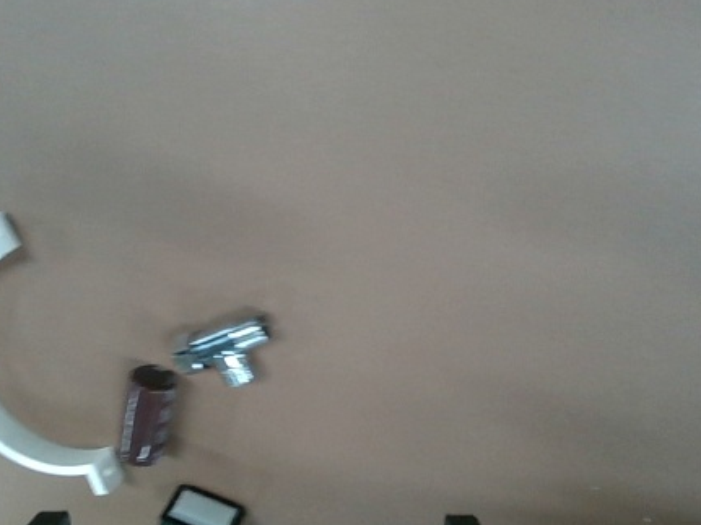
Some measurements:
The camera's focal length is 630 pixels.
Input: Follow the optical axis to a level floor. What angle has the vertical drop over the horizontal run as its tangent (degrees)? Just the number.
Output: 72
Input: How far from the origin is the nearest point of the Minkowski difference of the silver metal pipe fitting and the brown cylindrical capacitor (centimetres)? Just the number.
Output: 2
